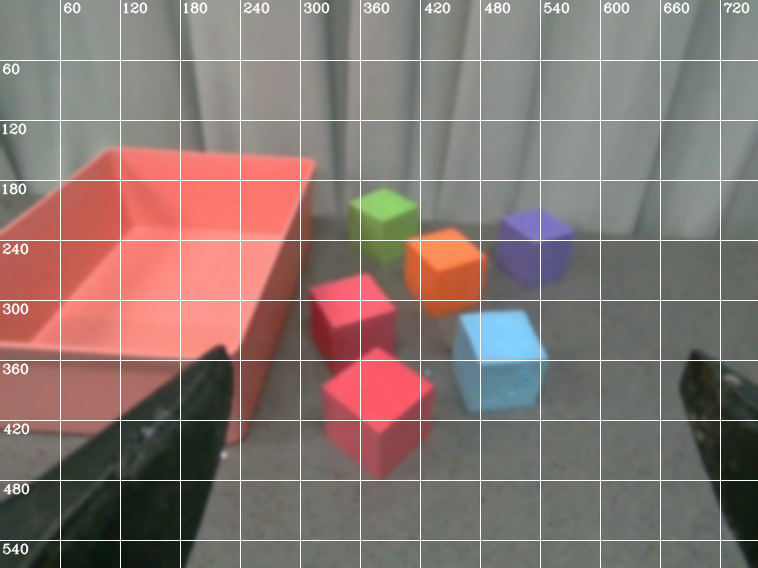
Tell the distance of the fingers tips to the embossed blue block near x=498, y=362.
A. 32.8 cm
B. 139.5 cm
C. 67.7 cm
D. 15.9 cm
A
